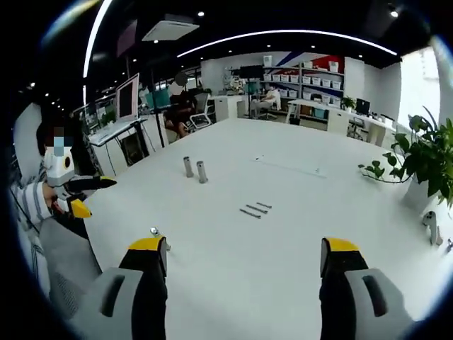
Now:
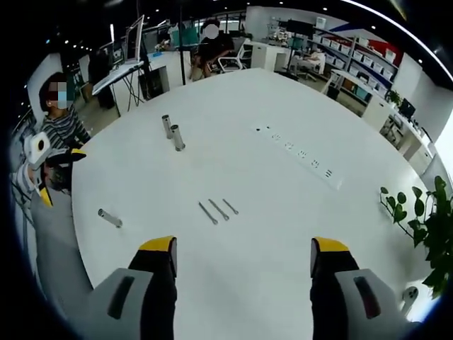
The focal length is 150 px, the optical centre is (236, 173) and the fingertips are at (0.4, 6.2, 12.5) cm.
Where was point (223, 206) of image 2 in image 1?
[259, 206]
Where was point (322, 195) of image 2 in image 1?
[319, 183]
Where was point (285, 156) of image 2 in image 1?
[283, 170]
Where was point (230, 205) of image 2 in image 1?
[263, 204]
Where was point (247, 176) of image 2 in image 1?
[264, 186]
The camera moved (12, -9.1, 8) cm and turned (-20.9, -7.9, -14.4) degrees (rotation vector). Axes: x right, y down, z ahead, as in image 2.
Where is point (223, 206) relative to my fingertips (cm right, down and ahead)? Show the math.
Same point in image 1: (259, 206)
Lens distortion: small
Without the rotation = (259, 206) rotated by (20.9, 7.9, 14.4) degrees = (278, 159)
Disparity in x = 278 - 223 = 55 px
Pixels from centre = 278 - 236 = 42 px
Depth = (focal length * move right - pixels from centre * move ahead) / disparity = (150 * 12 - 42 * 8) / 55 = (1800 - 336) / 55 = 1464 / 55 = 26.6 cm
Right of the camera ~ -2.4 cm
Down from the camera ~ 6.0 cm
From the fingertips = (right, down, depth) - fingertips = (-2.4, 6.0, 26.6) - (0.4, 6.2, 12.5) = (-2.8, -0.2, 14.1) cm
Would the fingertips close on that exact spot? no
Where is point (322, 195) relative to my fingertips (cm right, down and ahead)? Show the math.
Same point in image 1: (319, 183)
Lens distortion: large, but it mostly cancels out here
Without the rotation = (319, 183) rotated by (20.9, 7.9, 14.4) degrees = (352, 152)
Disparity in y = 152 - 195 = -43 px
Pixels from centre = 152 - 173 = -21 px
Depth = (focal length * move down - pixels from centre * move ahead) / disparity = (150 * (-9.1) - (-21) * 8) / (-43) = (-1365 - (-168)) / (-43) = -1197 / (-43) = 27.8 cm
Right of the camera ~ 18.1 cm
Down from the camera ~ 4.7 cm
From the fingertips = (right, down, depth) - fingertips = (18.1, 4.7, 27.8) - (0.4, 6.2, 12.5) = (17.7, -1.5, 15.3) cm
Would the fingertips close on that exact spot? no
